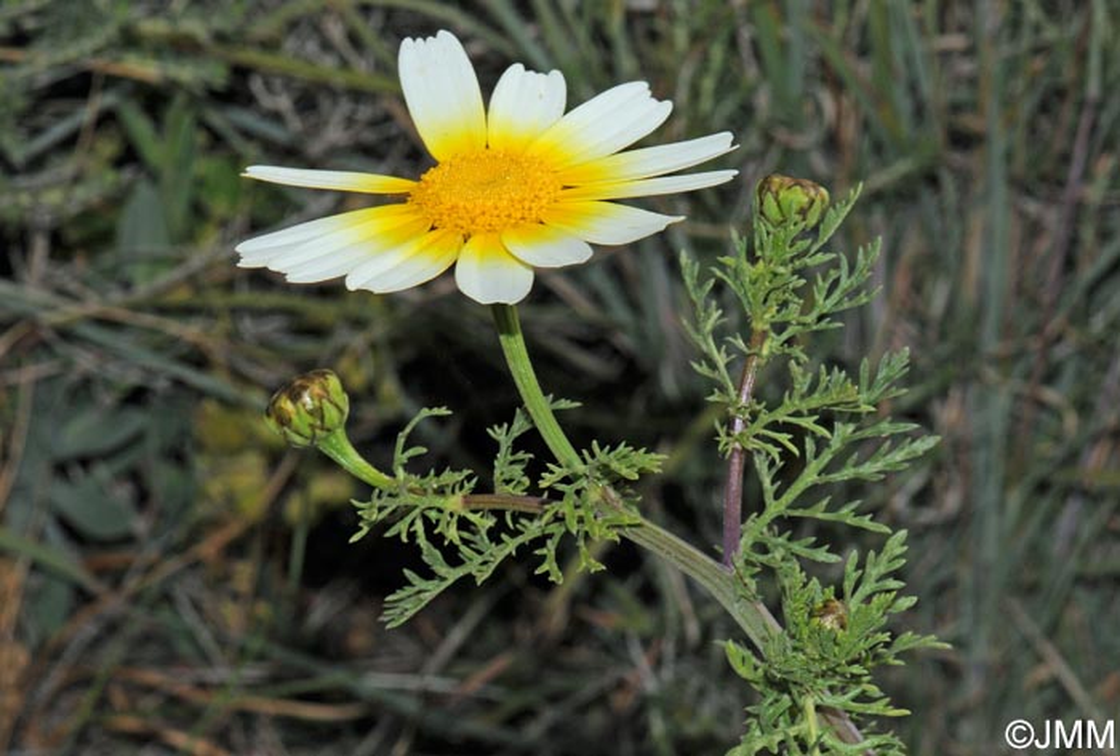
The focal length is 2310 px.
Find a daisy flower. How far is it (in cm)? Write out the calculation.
Location: (492, 186)
Opposite edges: (237, 248), (727, 133)
Size in pixels = √((727 − 237)² + (248 − 133)²) = 503 px
Physical size ≈ 5.3 cm
Distance = focal length × physical size / size in pixels = 2310 × 5.3 / 503 = 24.3 cm
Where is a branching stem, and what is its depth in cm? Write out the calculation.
Location: (645, 528)
Opposite edges: (492, 307), (869, 752)
Size in pixels = √((869 − 492)² + (752 − 307)²) = 583 px
Physical size ≈ 5.9 cm
Distance = focal length × physical size / size in pixels = 2310 × 5.9 / 583 = 23.4 cm
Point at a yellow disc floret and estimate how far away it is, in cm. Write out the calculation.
Location: (485, 192)
Opposite edges: (408, 200), (560, 184)
Size in pixels = √((560 − 408)² + (200 − 184)²) = 153 px
Physical size ≈ 1.6 cm
Distance = focal length × physical size / size in pixels = 2310 × 1.6 / 153 = 24.2 cm
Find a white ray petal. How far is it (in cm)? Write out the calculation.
Location: (650, 160)
Opposite edges: (560, 179), (733, 144)
Size in pixels = √((733 − 560)² + (179 − 144)²) = 177 px
Physical size ≈ 1.9 cm
Distance = focal length × physical size / size in pixels = 2310 × 1.9 / 177 = 24.8 cm
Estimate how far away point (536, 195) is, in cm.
24.5
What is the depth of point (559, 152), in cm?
25.9
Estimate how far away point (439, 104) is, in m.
0.27
